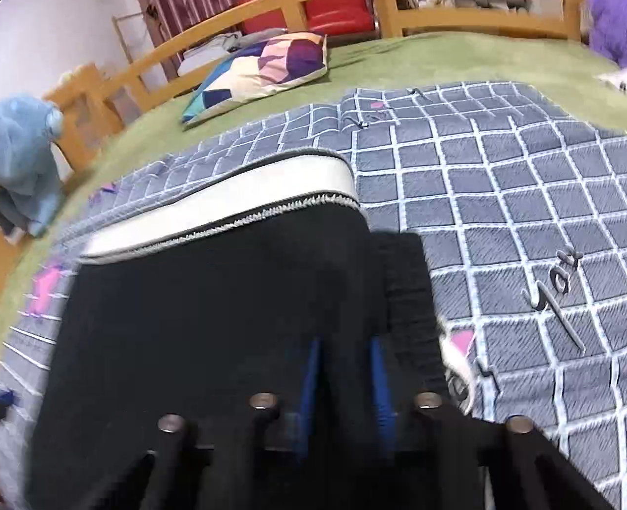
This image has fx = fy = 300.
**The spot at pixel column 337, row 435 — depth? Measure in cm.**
9.7

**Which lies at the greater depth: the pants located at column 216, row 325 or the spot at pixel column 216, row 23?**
spot at pixel column 216, row 23

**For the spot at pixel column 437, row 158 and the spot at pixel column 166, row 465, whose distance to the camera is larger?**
spot at pixel column 437, row 158

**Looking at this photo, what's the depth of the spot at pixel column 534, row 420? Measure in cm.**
10.5

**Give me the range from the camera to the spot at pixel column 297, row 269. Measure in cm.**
14.9

